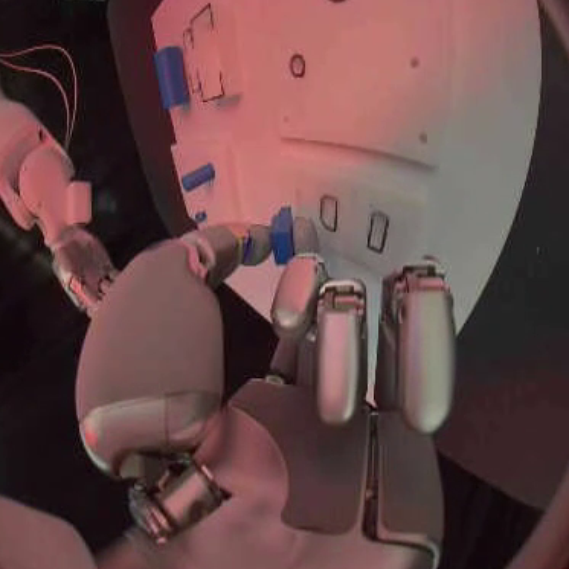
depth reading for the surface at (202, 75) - 137 mm
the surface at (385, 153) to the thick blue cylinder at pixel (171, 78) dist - 223 mm
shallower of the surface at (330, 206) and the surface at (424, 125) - The surface at (424, 125)
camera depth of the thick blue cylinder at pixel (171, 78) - 158 mm
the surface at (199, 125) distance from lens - 199 mm
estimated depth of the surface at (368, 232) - 132 mm
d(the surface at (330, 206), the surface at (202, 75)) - 148 mm
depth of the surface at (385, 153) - 102 mm
